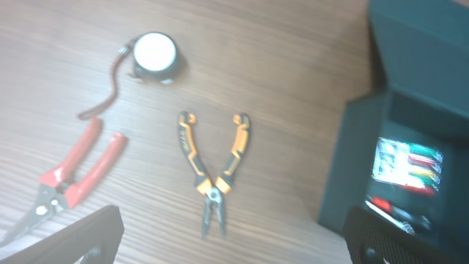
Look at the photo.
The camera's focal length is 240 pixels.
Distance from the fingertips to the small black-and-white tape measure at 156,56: 23.6 centimetres.
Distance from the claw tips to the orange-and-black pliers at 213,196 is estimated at 20.1 centimetres.
